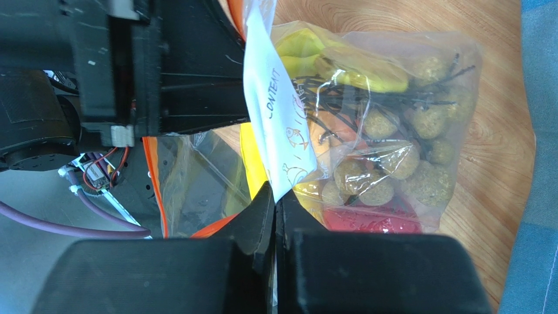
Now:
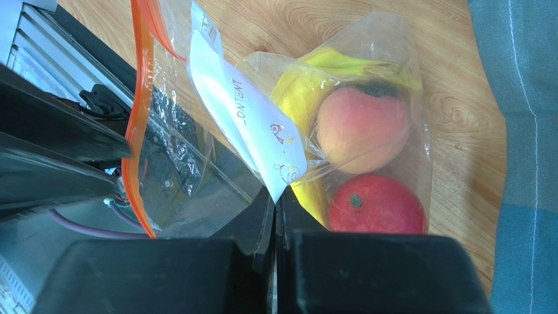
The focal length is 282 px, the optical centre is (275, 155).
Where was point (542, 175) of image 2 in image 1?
out of view
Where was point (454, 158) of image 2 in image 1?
[465, 170]
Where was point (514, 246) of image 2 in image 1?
[530, 265]
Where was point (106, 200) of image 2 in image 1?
[73, 188]
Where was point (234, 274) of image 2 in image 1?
on the gripper
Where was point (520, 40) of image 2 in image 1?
out of view
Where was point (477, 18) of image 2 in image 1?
[528, 31]
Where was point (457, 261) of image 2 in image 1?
on the gripper
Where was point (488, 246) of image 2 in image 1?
[488, 258]
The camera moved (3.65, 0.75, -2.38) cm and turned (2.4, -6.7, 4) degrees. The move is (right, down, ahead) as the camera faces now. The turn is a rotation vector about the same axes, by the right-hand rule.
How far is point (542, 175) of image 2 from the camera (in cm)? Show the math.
Same point in image 1: out of view, so can't triangulate
Depth: about 16.6 cm
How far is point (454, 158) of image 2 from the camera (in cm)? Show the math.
Same point in image 1: (465, 170)
Lens distortion: small
With the camera's turn undone = (465, 170) rotated by (-2.4, 6.7, -4) degrees = (519, 168)
Parallax in x = 519 - 454 = 65 px
Pixels from centre = 519 - 275 = 244 px
Depth = (focal length * move right - pixels from centre * move ahead) / parallax = (282 * 3.65 - 244 * (-2.38)) / 65 = (1029.3 - (-580.72)) / 65 = 1610.02 / 65 = 24.8 cm
